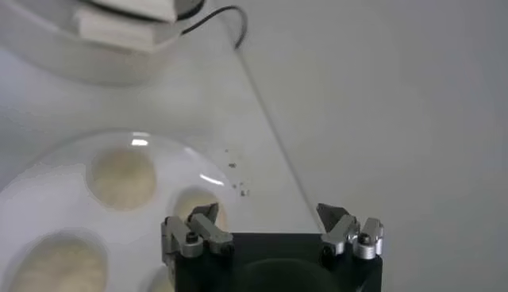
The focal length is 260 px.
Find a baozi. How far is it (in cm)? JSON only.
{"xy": [120, 176], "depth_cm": 35.0}
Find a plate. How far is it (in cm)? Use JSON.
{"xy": [47, 190], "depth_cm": 29.0}
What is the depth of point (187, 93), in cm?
50.2
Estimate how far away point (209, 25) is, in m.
0.646
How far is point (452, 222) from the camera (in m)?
0.381
